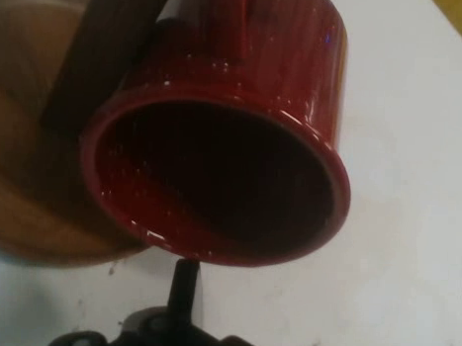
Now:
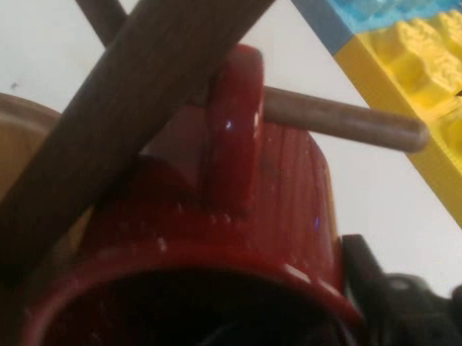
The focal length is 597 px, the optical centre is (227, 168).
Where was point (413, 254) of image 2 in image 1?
[442, 106]
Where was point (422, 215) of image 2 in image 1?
[455, 69]
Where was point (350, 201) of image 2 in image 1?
[380, 60]
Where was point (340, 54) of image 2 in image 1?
out of view
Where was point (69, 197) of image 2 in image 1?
[113, 57]
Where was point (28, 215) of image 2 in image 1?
[83, 76]
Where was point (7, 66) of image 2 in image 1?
out of view
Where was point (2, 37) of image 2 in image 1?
out of view
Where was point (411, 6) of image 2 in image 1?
out of view
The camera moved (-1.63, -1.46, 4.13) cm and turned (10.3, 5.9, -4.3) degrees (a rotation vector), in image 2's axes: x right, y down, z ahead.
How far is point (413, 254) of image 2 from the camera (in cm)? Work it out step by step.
In image 1: (442, 106)
Lens distortion: small
Without the rotation = (442, 106) rotated by (-10.3, -5.9, 4.3) degrees = (375, 227)
Shift in x = 375 - 413 = -38 px
Pixels from centre = 375 - 227 = 148 px
Depth = (focal length × move right - pixels from centre × move ahead) / shift = (597 × (-1.63) - 148 × 4.13) / (-38) = (-973.11 - 611.24) / (-38) = -1584.35 / (-38) = 41.7 cm
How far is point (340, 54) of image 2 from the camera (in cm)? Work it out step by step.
In image 1: out of view, so can't triangulate
Depth ≈ 91.9 cm
